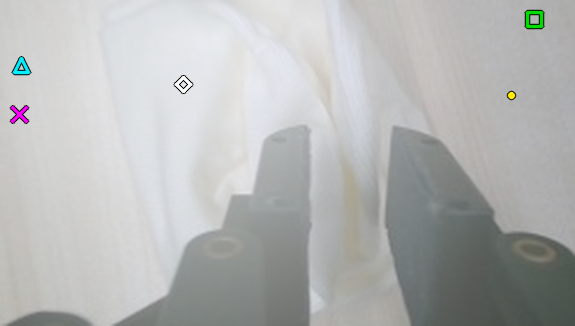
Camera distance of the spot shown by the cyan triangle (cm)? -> About 16.2 centimetres from the camera.
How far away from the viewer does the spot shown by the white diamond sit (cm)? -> 10.1 centimetres or so.
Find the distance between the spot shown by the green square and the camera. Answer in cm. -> Maybe 14.2 centimetres.
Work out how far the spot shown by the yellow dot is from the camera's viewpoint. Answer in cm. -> The depth is 14.2 centimetres.
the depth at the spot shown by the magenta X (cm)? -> Its depth is about 16.1 centimetres.
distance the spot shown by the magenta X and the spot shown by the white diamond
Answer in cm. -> They're about 8.8 centimetres apart.
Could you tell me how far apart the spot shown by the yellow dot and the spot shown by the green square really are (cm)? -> I'd say 2.4 centimetres.
